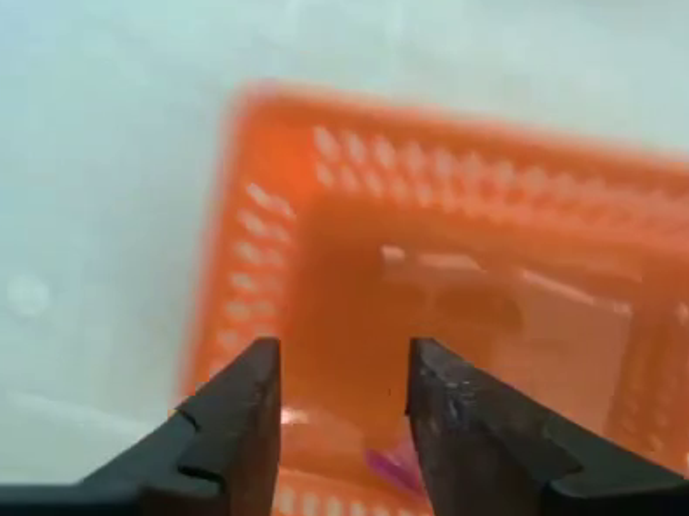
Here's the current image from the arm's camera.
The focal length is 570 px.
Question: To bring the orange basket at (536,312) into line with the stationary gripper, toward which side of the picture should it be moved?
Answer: left

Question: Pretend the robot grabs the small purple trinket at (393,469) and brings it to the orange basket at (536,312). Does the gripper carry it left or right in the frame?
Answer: right

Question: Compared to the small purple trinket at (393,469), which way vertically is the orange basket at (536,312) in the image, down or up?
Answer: up

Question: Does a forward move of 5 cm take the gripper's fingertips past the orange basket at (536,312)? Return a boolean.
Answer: false

